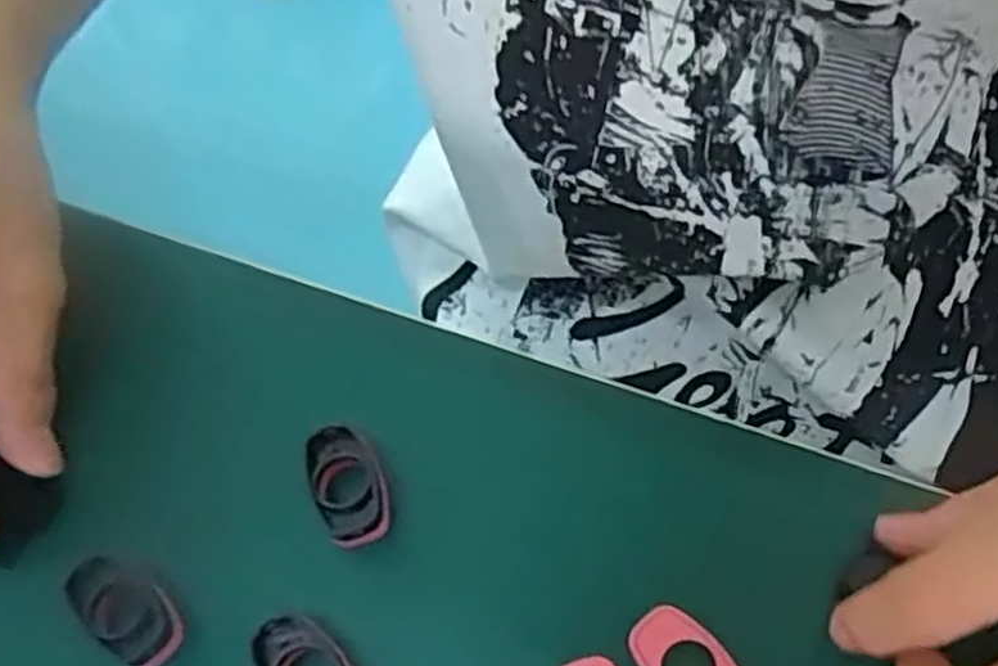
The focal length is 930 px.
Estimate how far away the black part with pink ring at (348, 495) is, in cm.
24.7
